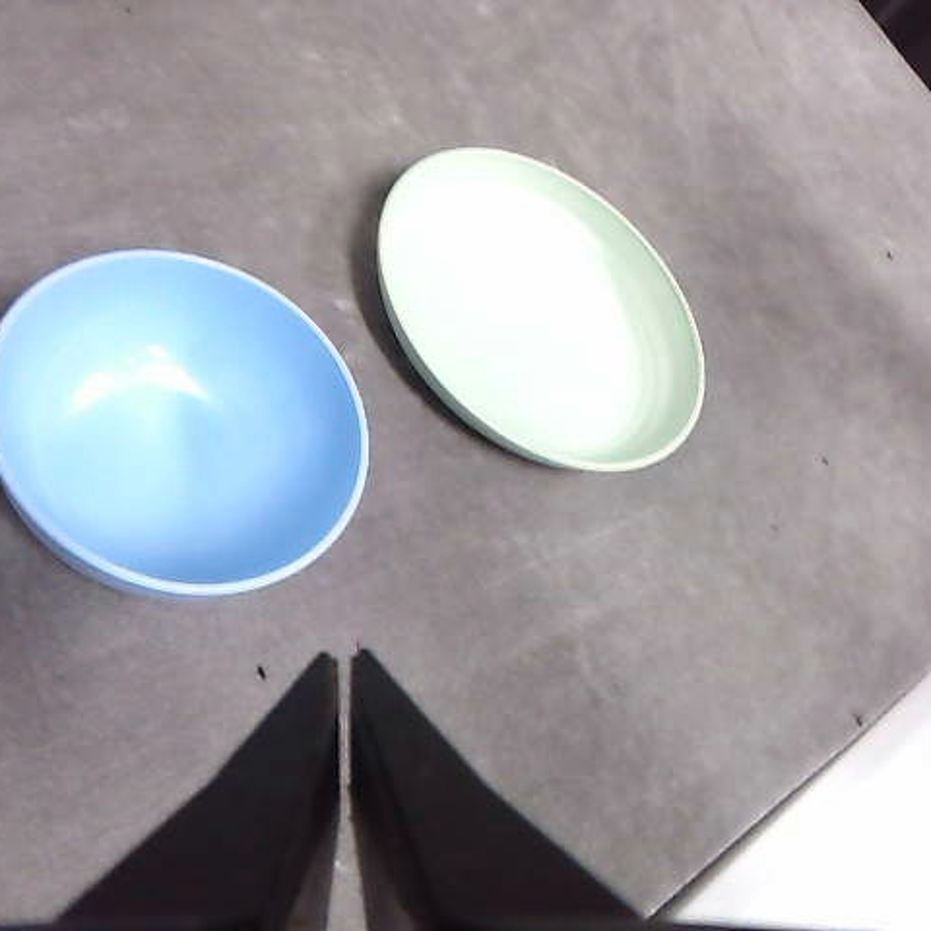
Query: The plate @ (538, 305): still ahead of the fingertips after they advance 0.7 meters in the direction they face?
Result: no
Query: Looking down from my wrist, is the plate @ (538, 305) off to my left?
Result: no
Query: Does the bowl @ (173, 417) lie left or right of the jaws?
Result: left
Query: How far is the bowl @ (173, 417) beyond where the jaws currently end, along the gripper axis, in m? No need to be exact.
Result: 0.24 meters
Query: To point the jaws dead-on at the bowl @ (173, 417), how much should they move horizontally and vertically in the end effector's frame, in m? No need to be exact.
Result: left by 0.07 meters, down by 0.04 meters
